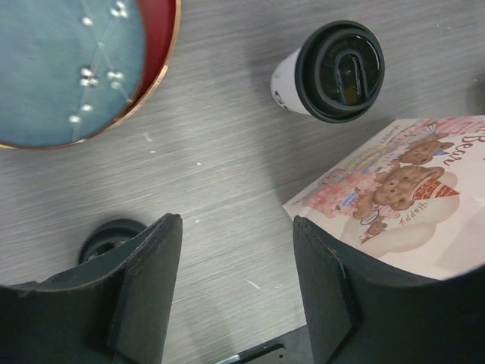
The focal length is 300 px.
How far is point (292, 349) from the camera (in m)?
0.459
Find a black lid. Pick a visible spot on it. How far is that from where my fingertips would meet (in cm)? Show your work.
Where the fingertips would meet: at (236, 220), depth ≈ 14.9 cm
Black lid: at (339, 75), depth ≈ 25.8 cm
Ahead = object depth - fingertip depth = 25.8 - 14.9 = 10.9 cm
Right of the fingertips ≈ 8.7 cm
Down from the fingertips ≈ -11.2 cm
Total distance = sqrt(ahead^2 + right^2 + down^2) = sqrt(10.9^2 + 8.7^2 + (-11.2)^2) = 17.9 cm
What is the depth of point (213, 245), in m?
0.392
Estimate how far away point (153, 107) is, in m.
0.339
